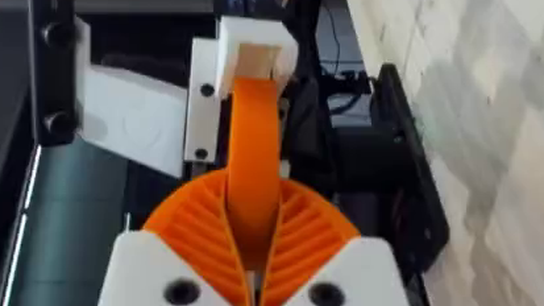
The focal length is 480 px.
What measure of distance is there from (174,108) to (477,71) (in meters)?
0.21

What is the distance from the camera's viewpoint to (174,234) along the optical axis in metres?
0.16

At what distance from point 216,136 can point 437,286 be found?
233mm

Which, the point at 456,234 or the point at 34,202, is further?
the point at 34,202

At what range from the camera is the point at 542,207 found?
27.2 cm

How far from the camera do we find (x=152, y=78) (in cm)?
35.2

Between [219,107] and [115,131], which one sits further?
[115,131]

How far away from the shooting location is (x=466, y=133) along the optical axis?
1.167 ft

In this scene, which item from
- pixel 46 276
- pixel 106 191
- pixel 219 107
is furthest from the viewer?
pixel 106 191

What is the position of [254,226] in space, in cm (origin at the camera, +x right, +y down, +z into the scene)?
(-0.6, 2.6, 17.3)

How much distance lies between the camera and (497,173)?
1.038 ft

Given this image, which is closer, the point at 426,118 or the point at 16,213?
the point at 426,118

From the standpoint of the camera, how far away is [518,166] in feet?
0.96

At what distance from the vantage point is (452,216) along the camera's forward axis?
1.233 feet

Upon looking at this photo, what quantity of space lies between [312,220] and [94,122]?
239mm

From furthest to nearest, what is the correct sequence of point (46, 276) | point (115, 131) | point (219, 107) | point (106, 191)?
point (106, 191), point (46, 276), point (115, 131), point (219, 107)

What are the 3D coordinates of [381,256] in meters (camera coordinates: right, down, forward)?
(0.034, 0.033, 0.154)

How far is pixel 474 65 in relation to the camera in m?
0.35

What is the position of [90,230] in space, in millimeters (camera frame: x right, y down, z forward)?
(-1313, 557, 3391)

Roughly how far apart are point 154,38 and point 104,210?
1.53 metres

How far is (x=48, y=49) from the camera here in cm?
33.9

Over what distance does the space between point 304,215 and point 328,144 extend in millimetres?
264

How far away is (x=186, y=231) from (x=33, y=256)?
11.577 ft
